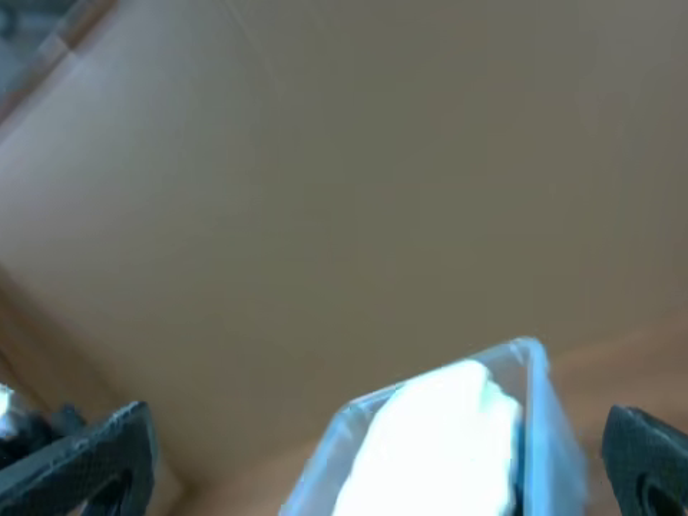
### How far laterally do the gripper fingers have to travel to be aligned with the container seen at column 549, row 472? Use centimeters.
11.6 cm to the right

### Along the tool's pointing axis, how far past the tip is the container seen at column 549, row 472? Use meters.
0.174 m

